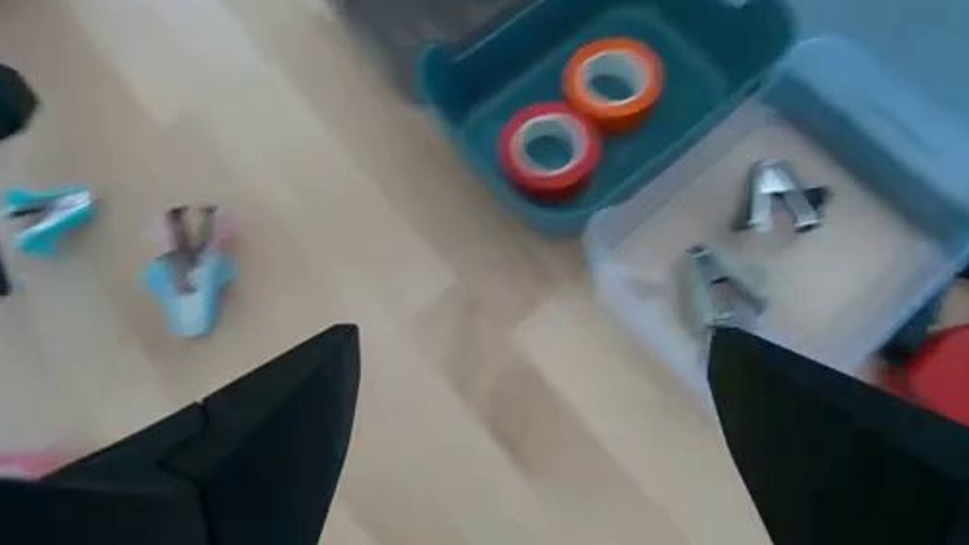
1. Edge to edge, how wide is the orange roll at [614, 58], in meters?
0.063 meters.
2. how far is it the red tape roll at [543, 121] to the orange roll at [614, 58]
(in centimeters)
6.7 centimeters.
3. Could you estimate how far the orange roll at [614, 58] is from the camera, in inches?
16.5 inches.
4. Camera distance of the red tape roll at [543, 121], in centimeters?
41.2 centimeters.
